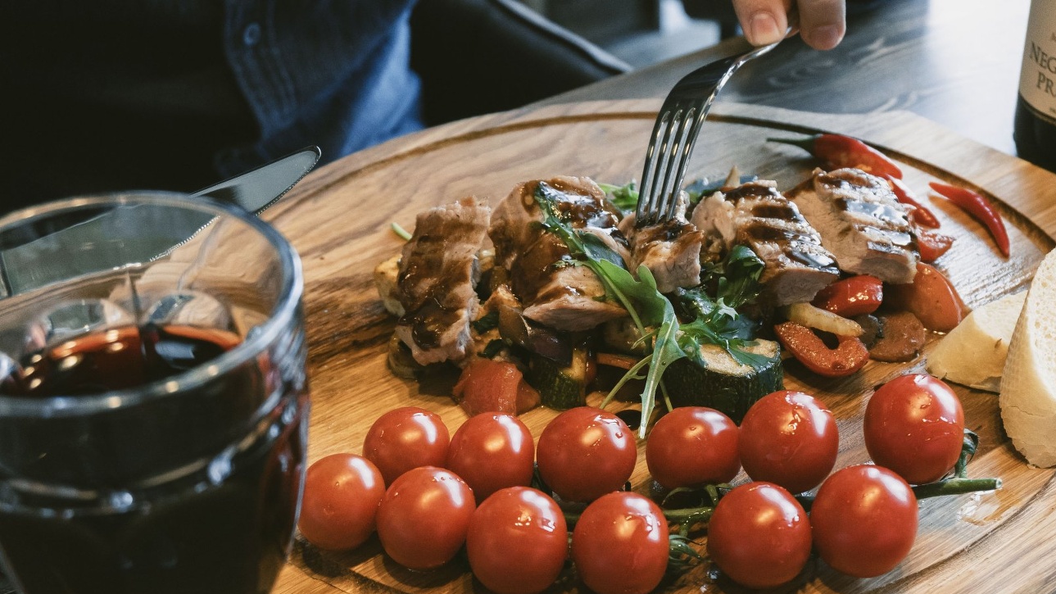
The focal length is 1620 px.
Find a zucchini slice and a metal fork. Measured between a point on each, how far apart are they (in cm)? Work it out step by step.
Zucchini slice: pixel (724, 378), depth ≈ 55.1 cm
Metal fork: pixel (682, 136), depth ≈ 61.4 cm
Offset in the image plane ≈ 9.3 cm
Depth offset = 61.4 − 55.1 = 6.3 cm
Total distance = √(offset in the image plane² + depth offset²) = √(9.3² + 6.3²) = 11.2 cm
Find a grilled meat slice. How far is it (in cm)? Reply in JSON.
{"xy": [441, 281], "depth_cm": 58.1}
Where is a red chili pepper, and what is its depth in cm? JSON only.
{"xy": [846, 153], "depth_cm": 68.2}
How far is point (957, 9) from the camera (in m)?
0.855
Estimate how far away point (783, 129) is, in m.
0.716
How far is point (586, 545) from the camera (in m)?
0.473
